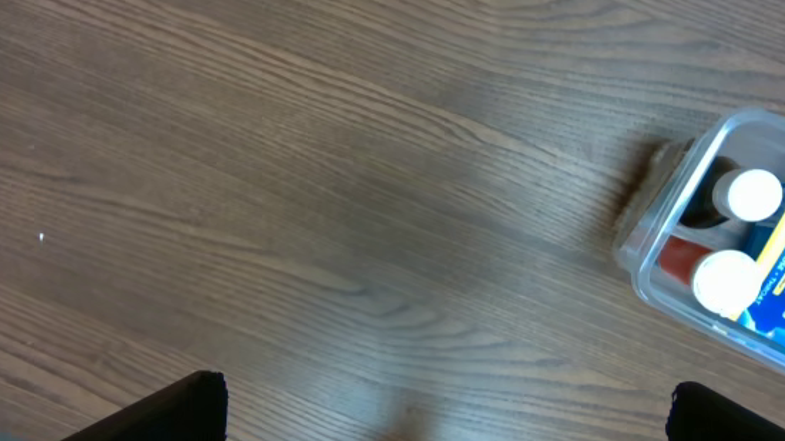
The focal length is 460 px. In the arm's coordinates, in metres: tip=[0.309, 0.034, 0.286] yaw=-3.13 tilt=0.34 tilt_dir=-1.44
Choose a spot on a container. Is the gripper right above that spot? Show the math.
Container: pixel (752, 138)
Where the gripper would land: (459, 232)
Gap right in the picture ≈ 0.184 m
Gap up in the picture ≈ 0.072 m
Picture right, in the arm's axes = (cos(yaw), sin(yaw)) = (cos(-3.13), sin(-3.13)) = (-1.000, -0.012)
Picture up, in the arm's axes = (-sin(yaw), cos(yaw)) = (0.012, -1.000)
Move = gap right · picture right + gap up · picture up = 0.184 · (-1.000, -0.012) + 0.072 · (0.012, -1.000) = (-0.183, -0.074) m
New position = tip + move = (0.309, 0.034) + (-0.183, -0.074) = (0.126, -0.040) m
Distance to move = √((-0.183)² + (-0.074)²) = 0.197 m
Lined up (within 0.02 m)? 0.197 ≥ 0.02, so no
